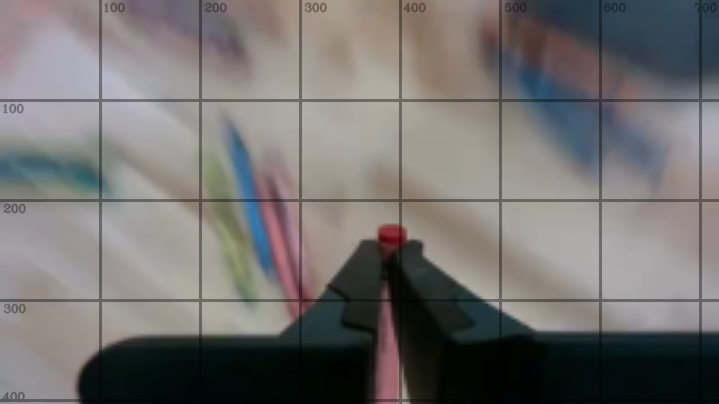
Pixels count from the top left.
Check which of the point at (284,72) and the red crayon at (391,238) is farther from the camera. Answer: point at (284,72)
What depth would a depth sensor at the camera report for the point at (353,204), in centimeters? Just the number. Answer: 21.0
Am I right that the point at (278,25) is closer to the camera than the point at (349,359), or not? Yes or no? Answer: no
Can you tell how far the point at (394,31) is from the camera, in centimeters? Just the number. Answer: 20.7
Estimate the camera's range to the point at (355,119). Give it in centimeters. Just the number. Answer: 20.9
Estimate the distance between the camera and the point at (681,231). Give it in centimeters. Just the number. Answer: 19.1
